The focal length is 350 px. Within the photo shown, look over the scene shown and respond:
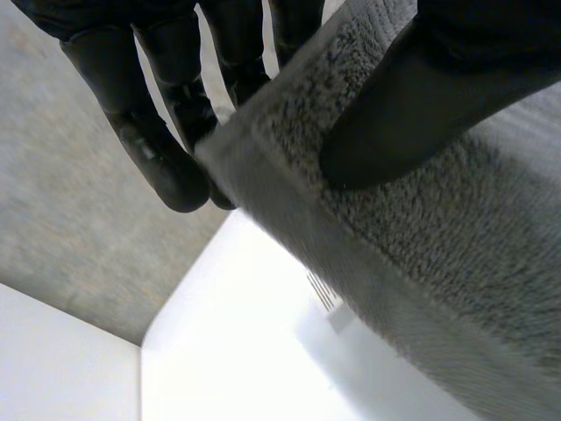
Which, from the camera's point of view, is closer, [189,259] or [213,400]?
[213,400]

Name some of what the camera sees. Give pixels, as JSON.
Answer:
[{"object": "towel", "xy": [438, 246]}]

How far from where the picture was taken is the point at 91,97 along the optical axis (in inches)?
21.17

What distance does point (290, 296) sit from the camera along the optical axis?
12.88 inches

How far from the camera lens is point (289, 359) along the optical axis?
0.278m

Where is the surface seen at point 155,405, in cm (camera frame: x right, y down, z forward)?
(-15.5, 23.7, 42.1)

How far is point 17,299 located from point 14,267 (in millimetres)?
53

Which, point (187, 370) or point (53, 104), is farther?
point (53, 104)

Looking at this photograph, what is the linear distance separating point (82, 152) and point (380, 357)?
1.762ft

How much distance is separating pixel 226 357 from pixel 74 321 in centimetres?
35.2

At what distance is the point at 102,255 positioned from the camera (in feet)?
1.910

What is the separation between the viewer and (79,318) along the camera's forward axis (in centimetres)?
58.4

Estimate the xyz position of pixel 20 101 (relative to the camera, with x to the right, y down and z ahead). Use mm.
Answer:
(-385, -166, 504)

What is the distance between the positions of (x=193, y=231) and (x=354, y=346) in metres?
0.454

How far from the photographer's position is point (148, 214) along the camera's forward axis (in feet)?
1.966

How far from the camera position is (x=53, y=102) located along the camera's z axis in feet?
1.703

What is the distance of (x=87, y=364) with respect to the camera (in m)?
0.482

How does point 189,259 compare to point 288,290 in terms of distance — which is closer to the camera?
point 288,290
